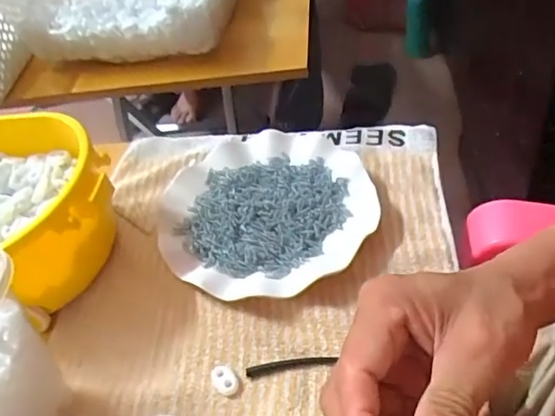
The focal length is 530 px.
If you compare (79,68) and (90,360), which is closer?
(90,360)

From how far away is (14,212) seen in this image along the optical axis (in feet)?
1.426

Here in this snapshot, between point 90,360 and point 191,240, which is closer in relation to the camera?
point 90,360

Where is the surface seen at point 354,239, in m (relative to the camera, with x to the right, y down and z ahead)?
(0.062, 0.025, 0.419)

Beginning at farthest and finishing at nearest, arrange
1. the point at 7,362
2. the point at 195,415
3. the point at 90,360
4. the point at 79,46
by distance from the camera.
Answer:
the point at 79,46, the point at 90,360, the point at 195,415, the point at 7,362

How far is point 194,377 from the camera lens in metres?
0.376

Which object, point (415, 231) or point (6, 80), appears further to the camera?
point (6, 80)

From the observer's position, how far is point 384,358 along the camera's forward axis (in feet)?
0.766

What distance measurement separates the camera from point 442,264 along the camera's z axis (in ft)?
1.319

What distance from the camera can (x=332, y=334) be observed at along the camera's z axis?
382 mm

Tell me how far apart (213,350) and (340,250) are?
4.87 inches

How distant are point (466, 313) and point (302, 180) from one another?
250 millimetres

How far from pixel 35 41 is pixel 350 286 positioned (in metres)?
0.550

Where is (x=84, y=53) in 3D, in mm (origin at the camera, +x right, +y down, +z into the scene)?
(-257, -206, 697)

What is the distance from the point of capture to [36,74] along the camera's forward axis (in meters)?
0.755

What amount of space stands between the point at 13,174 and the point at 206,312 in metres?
0.218

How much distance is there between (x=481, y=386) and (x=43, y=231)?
0.296m

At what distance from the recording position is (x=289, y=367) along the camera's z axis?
370 mm

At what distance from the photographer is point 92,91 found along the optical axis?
2.248 feet

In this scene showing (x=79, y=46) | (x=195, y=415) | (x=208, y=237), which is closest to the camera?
(x=195, y=415)

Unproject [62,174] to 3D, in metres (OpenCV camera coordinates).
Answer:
(-0.187, -0.029, 0.457)

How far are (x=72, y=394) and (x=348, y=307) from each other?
204 millimetres

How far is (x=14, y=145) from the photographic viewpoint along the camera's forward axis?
0.526 meters
